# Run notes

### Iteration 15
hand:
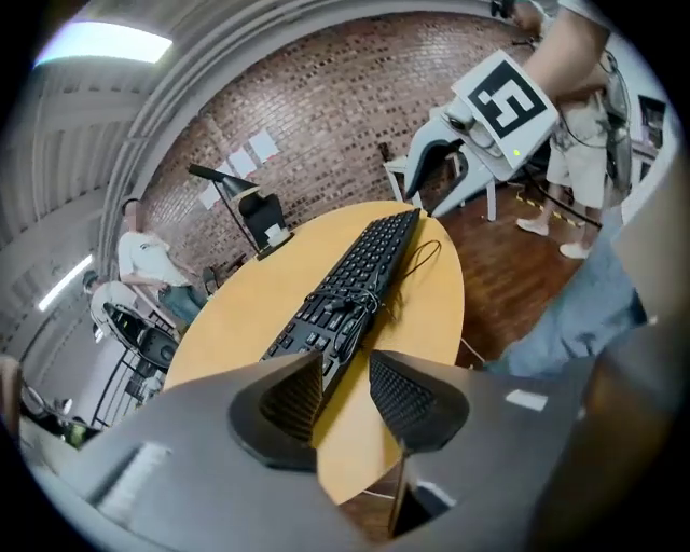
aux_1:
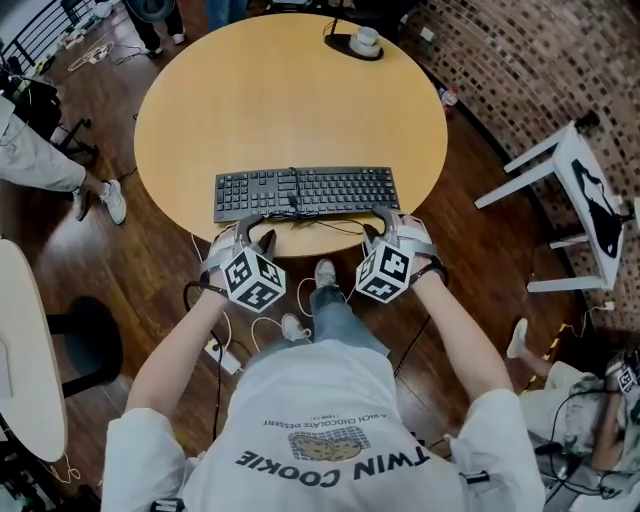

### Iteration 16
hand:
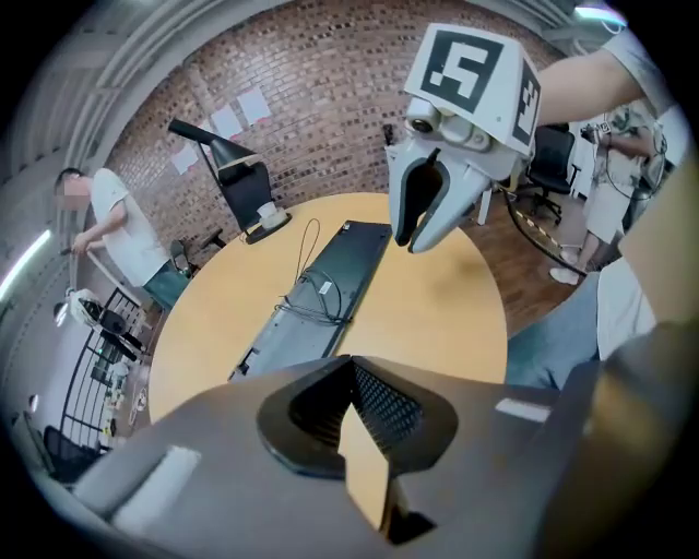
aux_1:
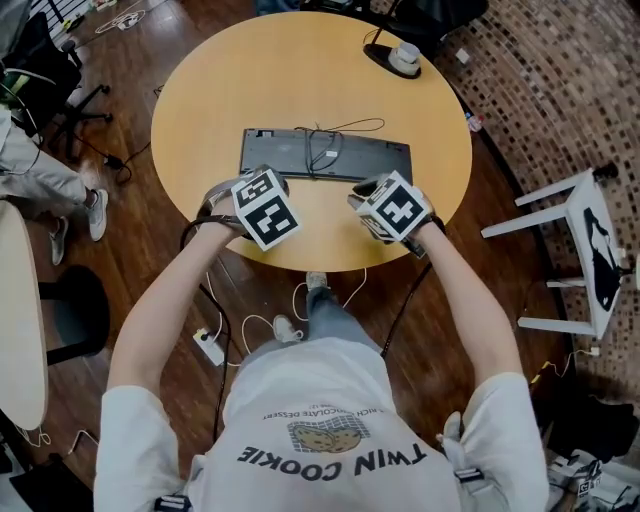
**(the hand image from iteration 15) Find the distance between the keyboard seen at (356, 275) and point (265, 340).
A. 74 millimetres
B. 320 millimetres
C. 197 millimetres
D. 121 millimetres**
C

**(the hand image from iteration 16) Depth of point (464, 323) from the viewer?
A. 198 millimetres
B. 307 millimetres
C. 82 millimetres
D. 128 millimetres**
A

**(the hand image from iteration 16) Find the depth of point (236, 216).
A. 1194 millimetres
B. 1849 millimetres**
A

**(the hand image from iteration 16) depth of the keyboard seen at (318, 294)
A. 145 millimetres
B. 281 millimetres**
B

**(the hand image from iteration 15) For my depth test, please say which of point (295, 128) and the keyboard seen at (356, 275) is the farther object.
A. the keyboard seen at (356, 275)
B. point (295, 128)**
B

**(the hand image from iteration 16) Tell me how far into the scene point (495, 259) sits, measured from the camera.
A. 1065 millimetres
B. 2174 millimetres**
A

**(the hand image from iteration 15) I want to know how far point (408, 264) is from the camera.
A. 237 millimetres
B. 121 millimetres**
A

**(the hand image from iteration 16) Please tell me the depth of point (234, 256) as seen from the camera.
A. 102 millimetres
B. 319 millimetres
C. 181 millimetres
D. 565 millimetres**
D

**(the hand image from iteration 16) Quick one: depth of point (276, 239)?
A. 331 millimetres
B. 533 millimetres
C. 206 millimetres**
B

